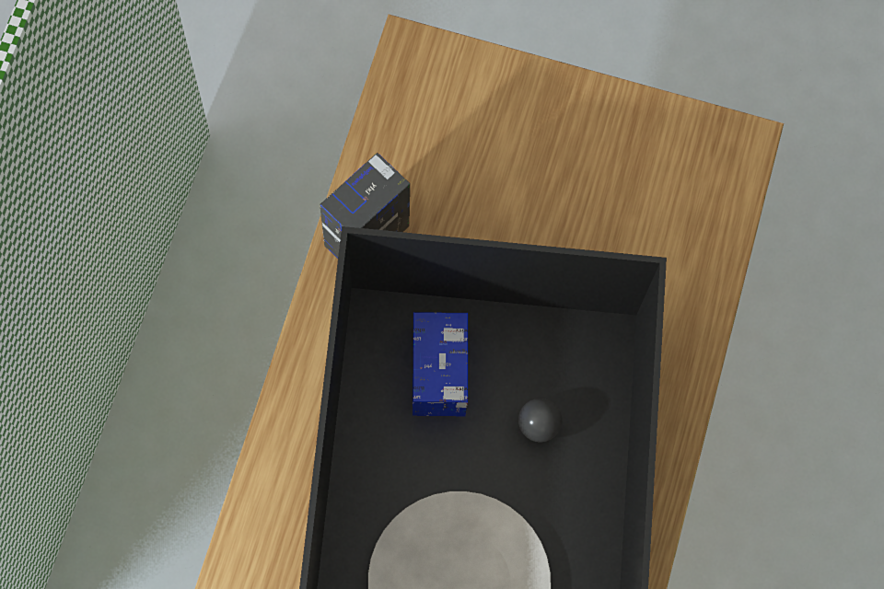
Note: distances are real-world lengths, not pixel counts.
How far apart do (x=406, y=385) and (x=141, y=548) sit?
829 millimetres

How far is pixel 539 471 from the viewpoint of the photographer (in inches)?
89.15

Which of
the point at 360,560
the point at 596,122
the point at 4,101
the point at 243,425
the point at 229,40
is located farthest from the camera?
the point at 229,40

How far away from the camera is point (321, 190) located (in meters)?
3.121

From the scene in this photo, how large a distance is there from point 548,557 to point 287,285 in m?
0.993

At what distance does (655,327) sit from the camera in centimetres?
211.3

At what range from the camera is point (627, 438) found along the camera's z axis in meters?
2.281

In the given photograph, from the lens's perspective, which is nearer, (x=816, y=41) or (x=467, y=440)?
(x=467, y=440)

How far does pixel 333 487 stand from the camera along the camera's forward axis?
2251 mm

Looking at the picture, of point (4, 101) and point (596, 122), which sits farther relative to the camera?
point (596, 122)

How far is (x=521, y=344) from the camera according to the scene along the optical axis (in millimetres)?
2317

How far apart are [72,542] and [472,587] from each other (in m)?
0.965

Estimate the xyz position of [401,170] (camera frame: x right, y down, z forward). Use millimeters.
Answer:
(-55, -170, 2392)

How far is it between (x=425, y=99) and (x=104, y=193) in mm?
511

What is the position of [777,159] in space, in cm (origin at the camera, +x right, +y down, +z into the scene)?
(61.1, -24.5, 316.3)

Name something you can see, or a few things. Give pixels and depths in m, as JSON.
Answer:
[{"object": "ball", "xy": [540, 420], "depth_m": 2.228}]

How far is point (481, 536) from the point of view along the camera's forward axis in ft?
7.324

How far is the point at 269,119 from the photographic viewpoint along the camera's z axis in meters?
3.161
